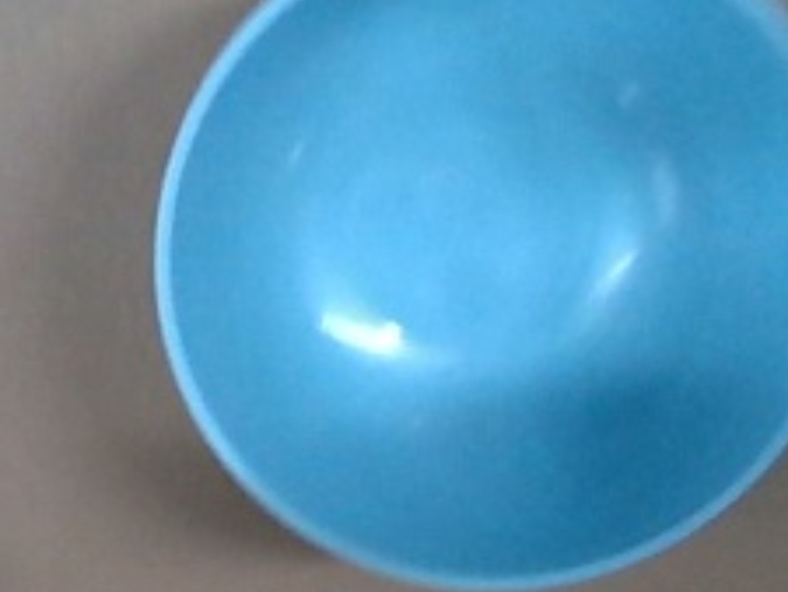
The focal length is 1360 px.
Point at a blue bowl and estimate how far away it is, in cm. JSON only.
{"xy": [513, 218], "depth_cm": 31.2}
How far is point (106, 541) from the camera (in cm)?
33.4
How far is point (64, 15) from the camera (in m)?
0.307
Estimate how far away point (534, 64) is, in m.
0.294
